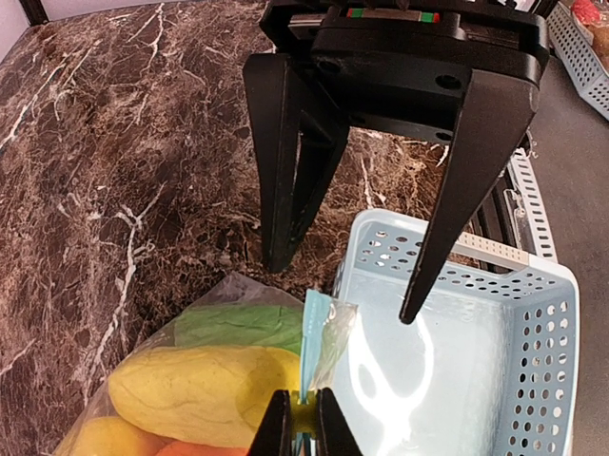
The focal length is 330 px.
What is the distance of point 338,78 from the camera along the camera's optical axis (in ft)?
0.345

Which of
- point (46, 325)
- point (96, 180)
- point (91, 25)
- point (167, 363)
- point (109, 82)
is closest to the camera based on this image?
point (167, 363)

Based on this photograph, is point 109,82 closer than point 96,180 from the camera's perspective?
No

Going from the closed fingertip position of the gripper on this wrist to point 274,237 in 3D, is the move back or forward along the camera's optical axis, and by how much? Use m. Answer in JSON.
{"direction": "forward", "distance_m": 0.022}

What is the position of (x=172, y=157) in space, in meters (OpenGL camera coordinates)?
(-0.122, 0.071, -0.302)

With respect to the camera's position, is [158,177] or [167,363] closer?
[167,363]

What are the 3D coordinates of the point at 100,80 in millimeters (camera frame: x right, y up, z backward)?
(-252, 192, -338)

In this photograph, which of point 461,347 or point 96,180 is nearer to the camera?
point 461,347

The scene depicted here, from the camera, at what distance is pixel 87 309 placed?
0.238 metres

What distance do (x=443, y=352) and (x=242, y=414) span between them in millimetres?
208

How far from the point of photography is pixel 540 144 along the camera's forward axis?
0.370 m

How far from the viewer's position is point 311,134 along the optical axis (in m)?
0.133

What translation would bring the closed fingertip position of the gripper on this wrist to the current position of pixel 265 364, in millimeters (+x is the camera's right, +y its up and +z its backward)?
(-14, 1, -28)

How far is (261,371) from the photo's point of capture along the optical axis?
11.8 centimetres

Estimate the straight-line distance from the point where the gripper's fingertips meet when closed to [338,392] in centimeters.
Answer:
16.1

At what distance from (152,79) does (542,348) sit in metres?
0.500

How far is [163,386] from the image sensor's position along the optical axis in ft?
0.405

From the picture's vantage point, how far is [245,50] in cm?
37.4

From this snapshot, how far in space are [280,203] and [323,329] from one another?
4.5 cm

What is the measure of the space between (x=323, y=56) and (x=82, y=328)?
0.902 feet

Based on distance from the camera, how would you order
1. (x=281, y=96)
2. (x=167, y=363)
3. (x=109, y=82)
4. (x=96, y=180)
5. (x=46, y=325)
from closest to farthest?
(x=281, y=96) < (x=167, y=363) < (x=46, y=325) < (x=96, y=180) < (x=109, y=82)

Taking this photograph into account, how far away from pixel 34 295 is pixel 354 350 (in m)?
0.294

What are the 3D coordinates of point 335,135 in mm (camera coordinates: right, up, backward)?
(17, 41, -139)

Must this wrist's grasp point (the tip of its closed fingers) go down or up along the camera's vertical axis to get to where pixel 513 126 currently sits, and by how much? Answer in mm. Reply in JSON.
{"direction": "up", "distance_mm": 80}

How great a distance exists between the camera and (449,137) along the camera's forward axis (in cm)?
12.0

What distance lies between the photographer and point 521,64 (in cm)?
6.4

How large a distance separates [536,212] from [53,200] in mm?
543
